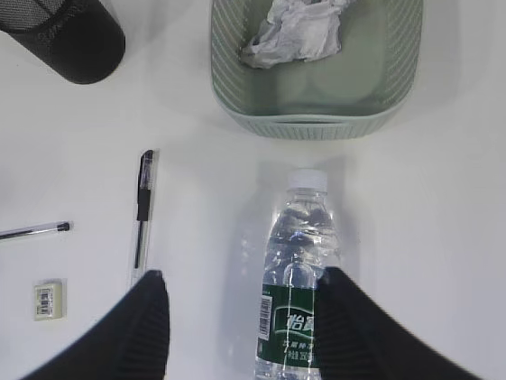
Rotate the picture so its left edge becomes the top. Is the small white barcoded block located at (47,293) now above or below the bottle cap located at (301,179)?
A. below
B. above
B
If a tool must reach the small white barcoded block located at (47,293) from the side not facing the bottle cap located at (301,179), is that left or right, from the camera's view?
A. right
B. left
B
